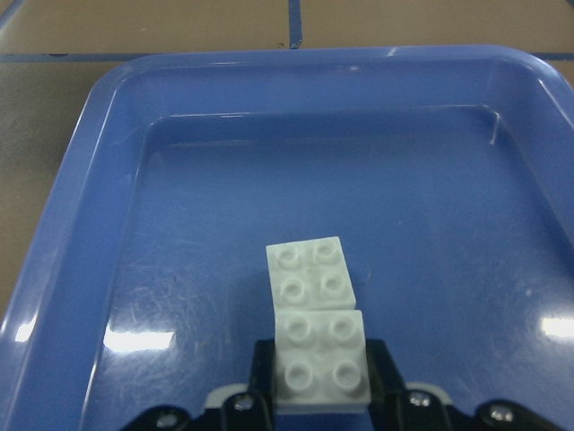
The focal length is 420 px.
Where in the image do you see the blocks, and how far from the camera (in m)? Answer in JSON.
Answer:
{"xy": [314, 332], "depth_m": 0.151}

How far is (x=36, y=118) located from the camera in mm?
265

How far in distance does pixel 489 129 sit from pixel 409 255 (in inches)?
4.32

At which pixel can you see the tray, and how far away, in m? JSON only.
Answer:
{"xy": [180, 180], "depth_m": 0.229}

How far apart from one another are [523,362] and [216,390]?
12.2 cm

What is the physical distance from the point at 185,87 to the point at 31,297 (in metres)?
0.149

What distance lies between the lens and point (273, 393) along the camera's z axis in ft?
0.415

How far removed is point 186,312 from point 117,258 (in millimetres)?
46

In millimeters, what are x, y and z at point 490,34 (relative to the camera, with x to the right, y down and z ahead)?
(157, -141, 324)

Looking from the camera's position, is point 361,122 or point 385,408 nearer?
point 385,408

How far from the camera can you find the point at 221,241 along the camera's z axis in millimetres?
204

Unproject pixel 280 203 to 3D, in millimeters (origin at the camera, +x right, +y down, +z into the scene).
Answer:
(-5, -6, 218)

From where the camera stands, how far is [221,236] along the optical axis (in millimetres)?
206

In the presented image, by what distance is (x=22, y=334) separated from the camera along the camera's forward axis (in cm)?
14.5

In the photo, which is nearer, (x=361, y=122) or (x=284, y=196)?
(x=284, y=196)

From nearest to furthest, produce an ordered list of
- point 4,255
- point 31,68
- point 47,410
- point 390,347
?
point 47,410 < point 390,347 < point 4,255 < point 31,68

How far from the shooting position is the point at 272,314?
0.180 m

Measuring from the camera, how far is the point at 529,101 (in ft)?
0.783

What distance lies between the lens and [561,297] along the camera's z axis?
18.4 centimetres
